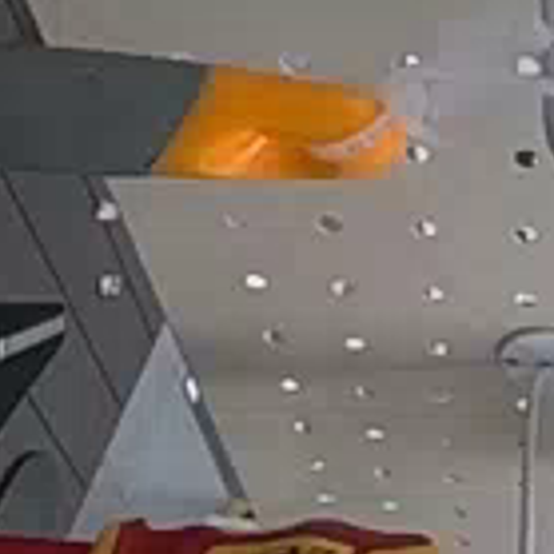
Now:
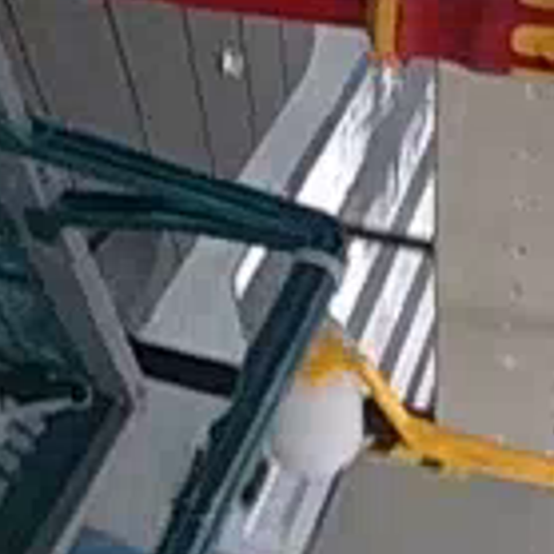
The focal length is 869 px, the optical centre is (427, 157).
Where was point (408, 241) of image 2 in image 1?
hidden
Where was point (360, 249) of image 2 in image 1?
hidden
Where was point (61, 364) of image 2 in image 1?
out of view
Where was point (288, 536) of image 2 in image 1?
out of view
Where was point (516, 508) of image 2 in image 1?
out of view
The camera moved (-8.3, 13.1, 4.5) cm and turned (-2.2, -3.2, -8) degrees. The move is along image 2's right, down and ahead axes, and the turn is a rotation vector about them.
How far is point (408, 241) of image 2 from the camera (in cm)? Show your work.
In image 1: hidden, so can't triangulate
Depth by eye ~ 300.6 cm
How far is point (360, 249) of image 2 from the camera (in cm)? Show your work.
In image 1: hidden, so can't triangulate
Depth by eye ~ 297.7 cm
